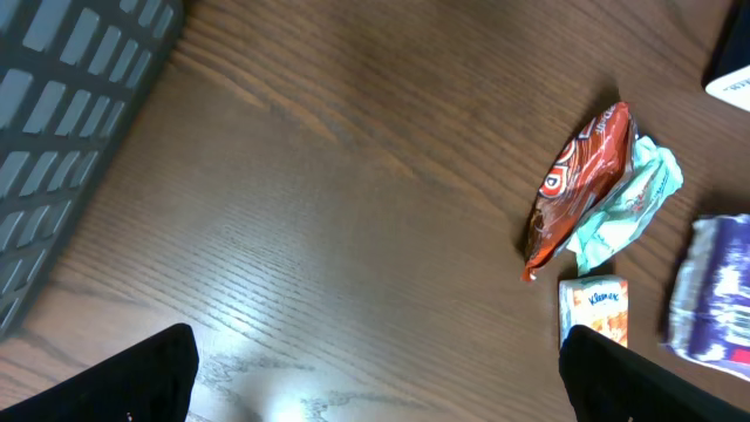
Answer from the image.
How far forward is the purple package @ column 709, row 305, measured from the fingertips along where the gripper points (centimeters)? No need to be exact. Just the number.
17
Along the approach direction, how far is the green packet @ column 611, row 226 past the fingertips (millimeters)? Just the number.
196
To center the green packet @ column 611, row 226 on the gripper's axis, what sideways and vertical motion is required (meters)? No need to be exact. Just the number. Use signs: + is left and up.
[-0.19, -0.07]
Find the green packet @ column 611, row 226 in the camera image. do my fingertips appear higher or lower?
lower
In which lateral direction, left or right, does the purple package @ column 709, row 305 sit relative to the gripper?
right
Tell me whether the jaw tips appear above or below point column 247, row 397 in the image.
above
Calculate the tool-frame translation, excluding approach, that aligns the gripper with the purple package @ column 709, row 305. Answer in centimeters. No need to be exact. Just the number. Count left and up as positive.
[-27, -13]
